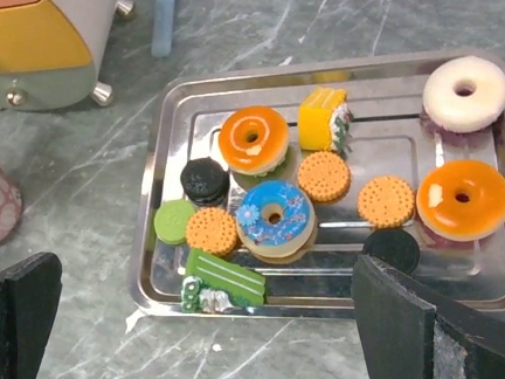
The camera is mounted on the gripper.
Q: From the camera's spot, on which side of the black treat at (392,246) should I tell someone to look for the blue doughnut at (275,193), left or right?
(A) left
(B) right
A: (A) left
Q: Which is horizontally closer to the image's right edge, the blue doughnut at (275,193) or the orange doughnut at (464,191)?
(A) the orange doughnut
(B) the blue doughnut
A: (A) the orange doughnut
